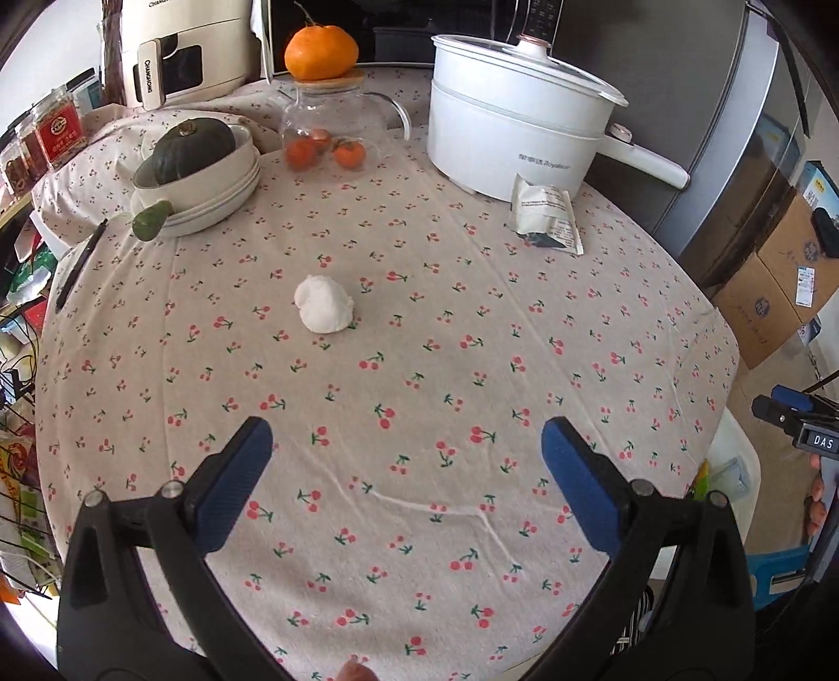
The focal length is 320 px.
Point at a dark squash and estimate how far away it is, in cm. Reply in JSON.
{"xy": [197, 157], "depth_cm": 23.7}
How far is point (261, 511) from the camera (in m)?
0.157
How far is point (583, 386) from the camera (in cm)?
22.7
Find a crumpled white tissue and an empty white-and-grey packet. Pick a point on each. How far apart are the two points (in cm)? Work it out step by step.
Crumpled white tissue: pixel (323, 310), depth ~ 21.9 cm
Empty white-and-grey packet: pixel (547, 219), depth ~ 28.9 cm
Difference across the image ~ 22.2 cm
Depth difference = 28.9 - 21.9 = 7.0 cm
Total distance = sqrt(difference across the image**2 + depth difference**2) = sqrt(22.2**2 + 7.0**2) = 23.3 cm
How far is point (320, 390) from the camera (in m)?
0.209
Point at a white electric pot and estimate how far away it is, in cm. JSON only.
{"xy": [517, 118], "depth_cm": 24.6}
